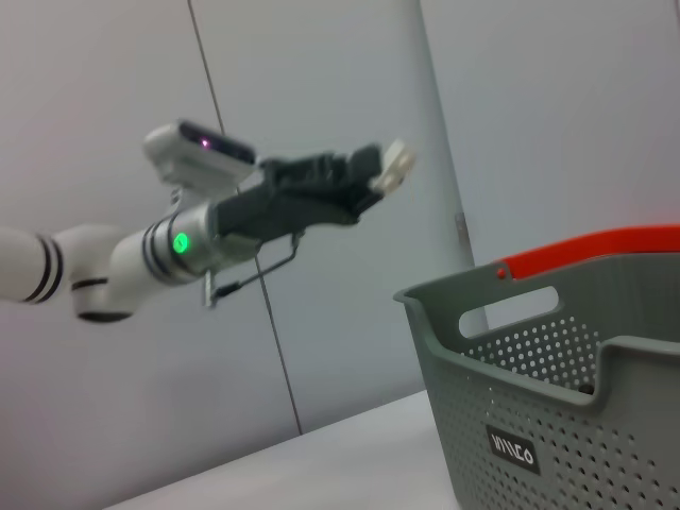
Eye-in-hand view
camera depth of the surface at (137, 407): 81.2cm.
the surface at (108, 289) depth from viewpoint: 59.5cm.
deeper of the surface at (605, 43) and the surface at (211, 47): The surface at (211, 47).
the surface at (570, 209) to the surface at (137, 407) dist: 57.3cm.
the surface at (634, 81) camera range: 60.8cm.
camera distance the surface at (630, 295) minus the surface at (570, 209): -9.6cm.
